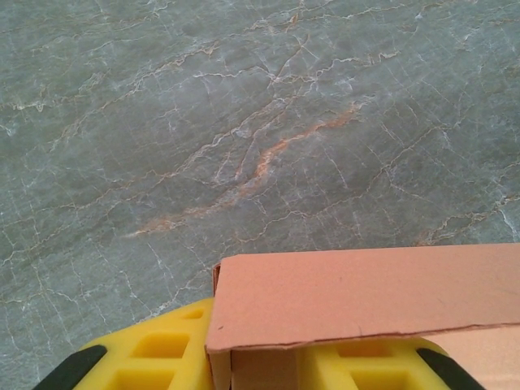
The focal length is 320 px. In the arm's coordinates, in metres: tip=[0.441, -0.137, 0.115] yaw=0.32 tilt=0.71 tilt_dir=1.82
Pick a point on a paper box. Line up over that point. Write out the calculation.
Paper box: at (453, 296)
Where the gripper would land: (260, 314)
Error right in the image ≈ 0.046 m
Error up in the image ≈ 0.005 m
Image right, in the arm's axes = (cos(yaw), sin(yaw)) = (cos(0.32), sin(0.32)) = (0.949, 0.315)
Image up, in the arm's axes = (-sin(yaw), cos(yaw)) = (-0.315, 0.949)
Move = error right * image right + error up * image up = 0.046 * (0.949, 0.315) + 0.005 * (-0.315, 0.949) = (0.042, 0.019) m
Goal = tip + move = (0.441, -0.137) + (0.042, 0.019) = (0.483, -0.118) m
Length of the move = sqrt(0.042^2 + 0.019^2) = 0.046 m
Lined up to begin with (within 0.02 m)? 0.046 >= 0.02, so no
